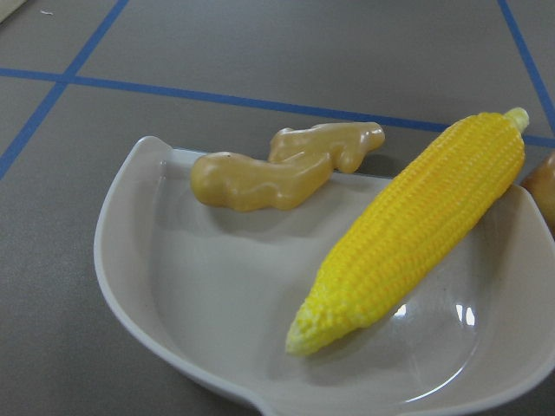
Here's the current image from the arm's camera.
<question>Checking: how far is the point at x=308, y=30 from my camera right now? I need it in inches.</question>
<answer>Looks like 15.1 inches.</answer>
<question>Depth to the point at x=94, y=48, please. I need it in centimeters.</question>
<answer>34.9 centimeters.</answer>
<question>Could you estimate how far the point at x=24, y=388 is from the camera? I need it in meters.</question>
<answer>The point at x=24, y=388 sits about 0.188 meters away.</answer>
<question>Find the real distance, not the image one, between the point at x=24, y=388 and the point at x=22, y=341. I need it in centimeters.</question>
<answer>I'd say 2.4 centimeters.</answer>
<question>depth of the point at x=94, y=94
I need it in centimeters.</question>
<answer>Depth: 31.4 centimeters.</answer>
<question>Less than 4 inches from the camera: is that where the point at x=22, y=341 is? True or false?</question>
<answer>False.</answer>
